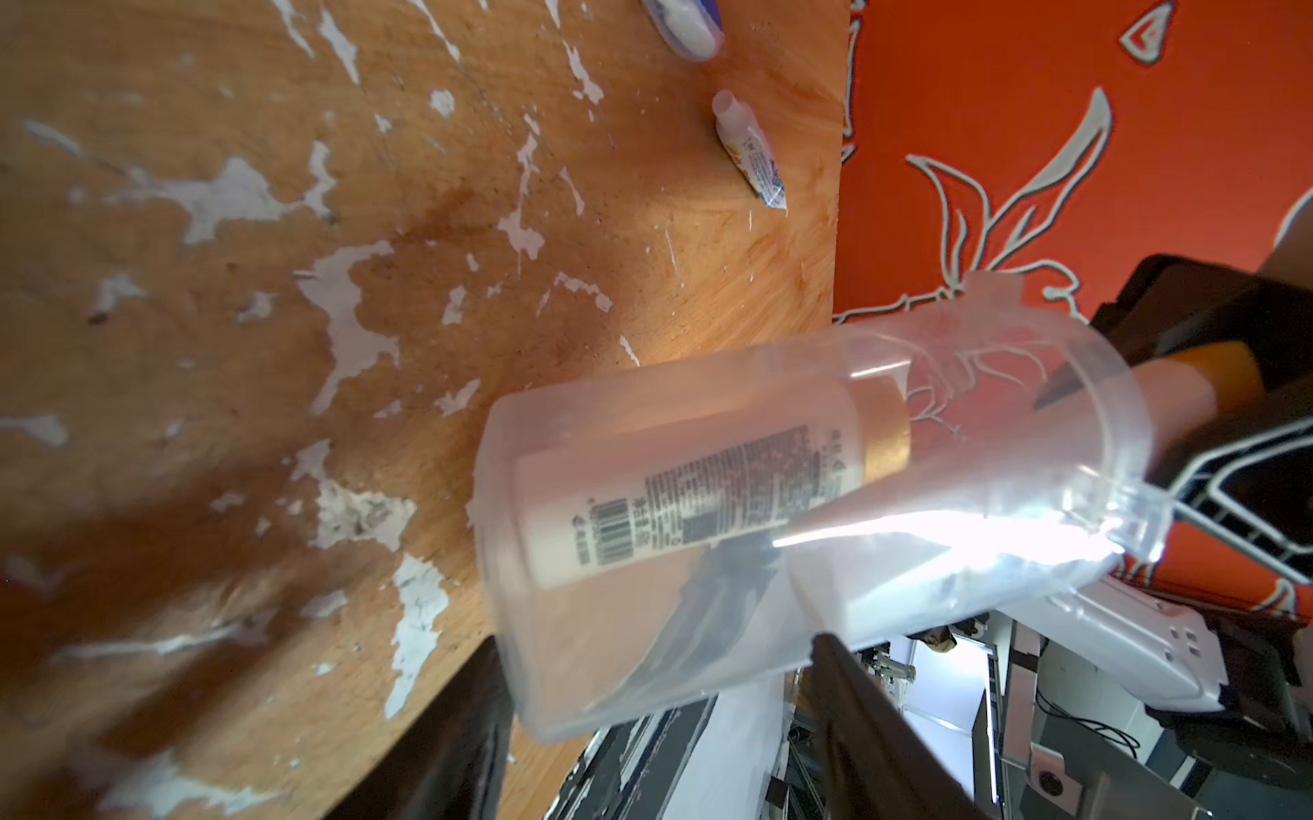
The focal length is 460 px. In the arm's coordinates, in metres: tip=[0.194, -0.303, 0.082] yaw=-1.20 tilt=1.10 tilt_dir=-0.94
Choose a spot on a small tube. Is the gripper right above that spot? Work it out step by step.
Small tube: at (740, 134)
Where the gripper would land: (450, 567)
Offset right in the image ≈ 0.166 m
Offset up in the image ≈ 0.135 m
Image right, in the arm's axes = (cos(yaw), sin(yaw)) = (cos(-1.20), sin(-1.20)) = (0.362, -0.932)
Image up, in the arm's axes = (-sin(yaw), cos(yaw)) = (0.932, 0.362)
Move = offset right · image right + offset up · image up = 0.166 · (0.362, -0.932) + 0.135 · (0.932, 0.362) = (0.186, -0.106) m
Goal = tip + move = (0.194, -0.303) + (0.186, -0.106) = (0.380, -0.409) m
Length of the move = √(0.186² + (-0.106)²) = 0.214 m
Lined up (within 0.02 m)? 0.214 ≥ 0.02, so no
